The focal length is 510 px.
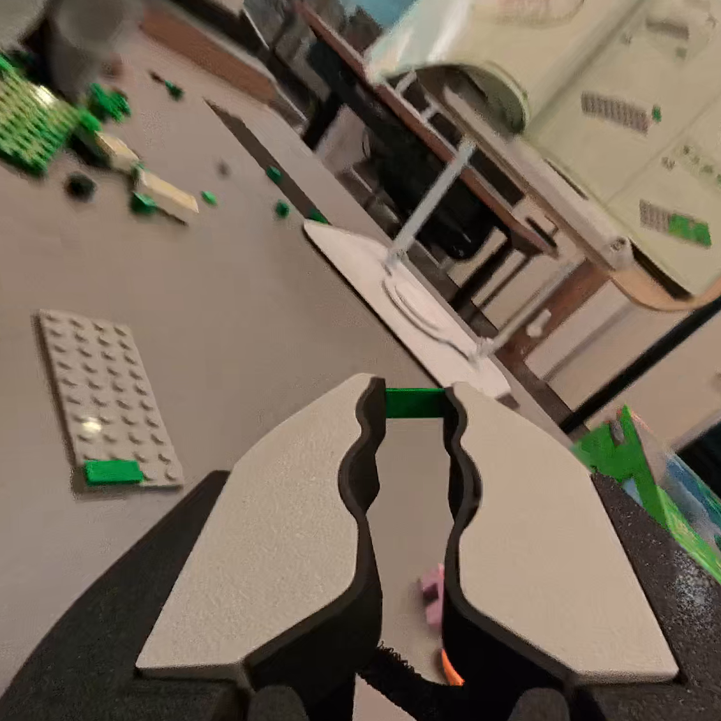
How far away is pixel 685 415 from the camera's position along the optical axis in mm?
3299

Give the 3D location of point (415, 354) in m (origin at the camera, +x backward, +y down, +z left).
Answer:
(-0.420, -0.002, -0.047)

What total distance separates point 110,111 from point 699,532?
0.47 metres

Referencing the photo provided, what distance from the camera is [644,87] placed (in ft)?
1.31

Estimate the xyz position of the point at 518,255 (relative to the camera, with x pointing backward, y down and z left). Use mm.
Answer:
(-3834, -746, -1195)

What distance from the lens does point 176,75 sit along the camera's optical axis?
0.56 metres

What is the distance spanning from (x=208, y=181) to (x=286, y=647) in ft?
1.32

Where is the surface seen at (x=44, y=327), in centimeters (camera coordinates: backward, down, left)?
(-20.3, -0.9, 11.2)

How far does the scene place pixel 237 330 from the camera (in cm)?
28.6

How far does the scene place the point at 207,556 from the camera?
7.7cm

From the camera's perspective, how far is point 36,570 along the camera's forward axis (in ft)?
0.45

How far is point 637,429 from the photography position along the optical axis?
42.1 centimetres

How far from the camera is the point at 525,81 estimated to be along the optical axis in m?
0.37

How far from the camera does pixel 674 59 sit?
1.308 ft
